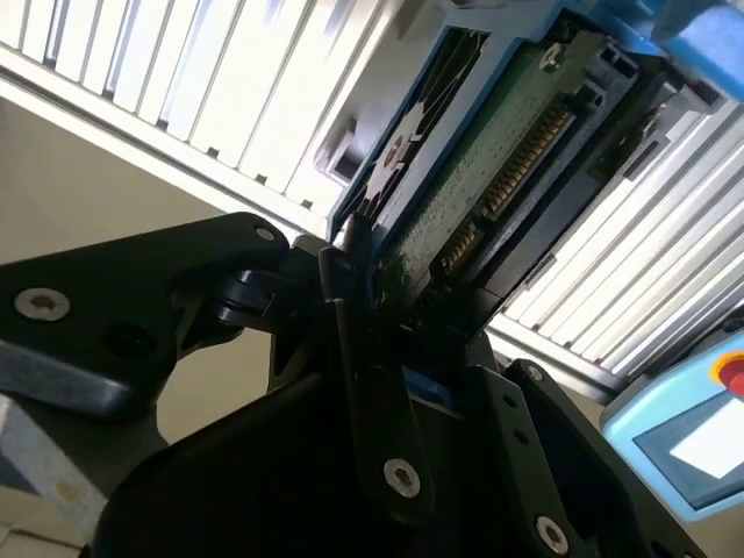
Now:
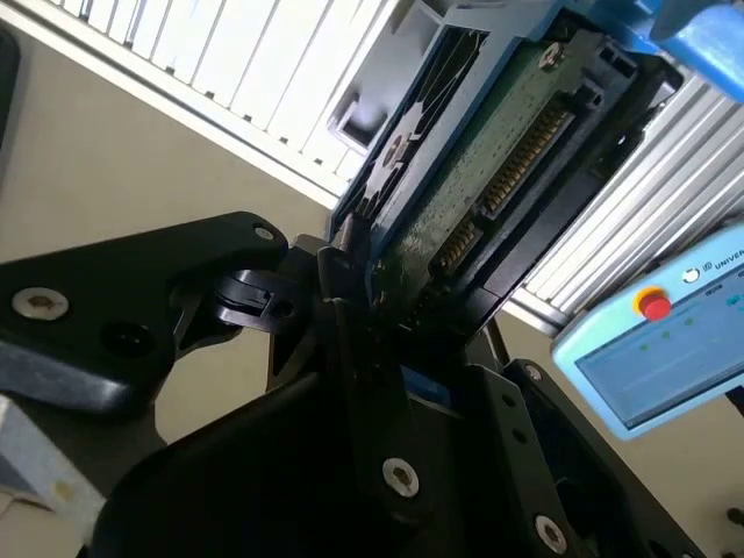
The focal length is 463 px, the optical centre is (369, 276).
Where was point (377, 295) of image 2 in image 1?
moved
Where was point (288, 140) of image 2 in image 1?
[267, 178]
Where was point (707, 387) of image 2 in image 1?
out of view
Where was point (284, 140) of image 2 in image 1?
[261, 178]
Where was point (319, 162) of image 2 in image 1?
[307, 204]
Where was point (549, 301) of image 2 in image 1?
[597, 363]
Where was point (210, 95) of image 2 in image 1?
[165, 126]
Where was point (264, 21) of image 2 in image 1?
[227, 28]
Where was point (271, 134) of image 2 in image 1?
[245, 172]
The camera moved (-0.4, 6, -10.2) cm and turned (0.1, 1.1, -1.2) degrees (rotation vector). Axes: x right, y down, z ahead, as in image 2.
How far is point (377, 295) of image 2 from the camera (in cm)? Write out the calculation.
Same point in image 1: it moved, so can't triangulate
Estimated depth ≈ 12.2 cm
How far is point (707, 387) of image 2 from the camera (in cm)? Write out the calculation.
Same point in image 1: out of view, so can't triangulate
Estimated depth ≈ 56.3 cm
